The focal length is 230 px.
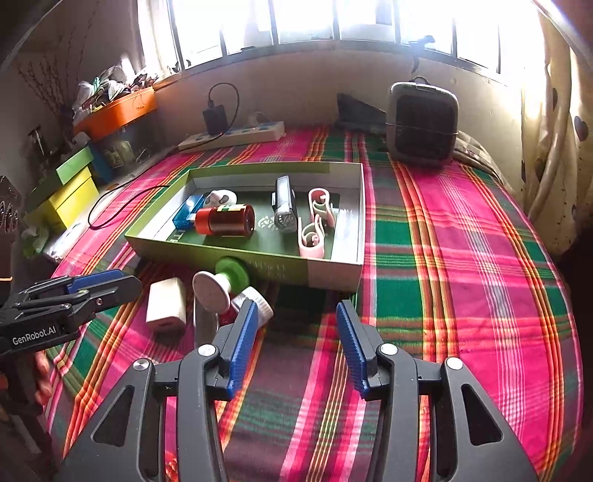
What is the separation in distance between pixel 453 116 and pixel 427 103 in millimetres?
46

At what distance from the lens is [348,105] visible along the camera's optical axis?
426 mm

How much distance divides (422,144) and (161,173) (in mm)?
502

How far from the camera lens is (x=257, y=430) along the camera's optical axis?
0.107m

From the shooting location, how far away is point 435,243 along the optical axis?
19.5 cm

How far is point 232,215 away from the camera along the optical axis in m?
0.204

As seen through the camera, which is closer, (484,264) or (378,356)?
(378,356)

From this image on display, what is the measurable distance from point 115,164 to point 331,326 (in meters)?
0.698

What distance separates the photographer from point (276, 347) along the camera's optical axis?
148mm

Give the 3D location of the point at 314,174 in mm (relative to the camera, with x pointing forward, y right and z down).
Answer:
(263, 24, -89)

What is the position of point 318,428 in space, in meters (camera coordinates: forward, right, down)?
(0.105, 0.014, 0.108)

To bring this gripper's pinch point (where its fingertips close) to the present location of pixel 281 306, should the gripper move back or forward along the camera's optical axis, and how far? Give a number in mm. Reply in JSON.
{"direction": "forward", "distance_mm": 41}

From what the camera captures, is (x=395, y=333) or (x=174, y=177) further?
(x=174, y=177)

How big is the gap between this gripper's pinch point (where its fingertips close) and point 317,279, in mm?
43

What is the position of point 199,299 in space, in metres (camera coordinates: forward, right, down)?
(0.158, -0.071, 0.038)

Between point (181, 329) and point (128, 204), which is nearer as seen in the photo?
point (181, 329)

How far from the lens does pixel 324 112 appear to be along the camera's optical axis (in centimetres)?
46.7

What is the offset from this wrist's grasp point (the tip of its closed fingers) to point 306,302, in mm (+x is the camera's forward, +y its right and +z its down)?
(41, 8, 4)

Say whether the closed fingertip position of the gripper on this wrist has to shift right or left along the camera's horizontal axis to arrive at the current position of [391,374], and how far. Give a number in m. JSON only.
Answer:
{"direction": "right", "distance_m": 0.031}

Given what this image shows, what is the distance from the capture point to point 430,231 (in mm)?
208

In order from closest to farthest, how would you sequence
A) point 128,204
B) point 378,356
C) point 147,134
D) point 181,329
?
point 378,356, point 181,329, point 128,204, point 147,134

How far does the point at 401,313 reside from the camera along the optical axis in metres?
0.152

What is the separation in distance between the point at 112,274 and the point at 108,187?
496mm

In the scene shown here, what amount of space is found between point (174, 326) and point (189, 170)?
0.235 meters

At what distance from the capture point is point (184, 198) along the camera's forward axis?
0.296 m

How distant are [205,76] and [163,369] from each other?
64.7 centimetres

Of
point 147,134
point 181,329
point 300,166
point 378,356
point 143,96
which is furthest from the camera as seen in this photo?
point 147,134
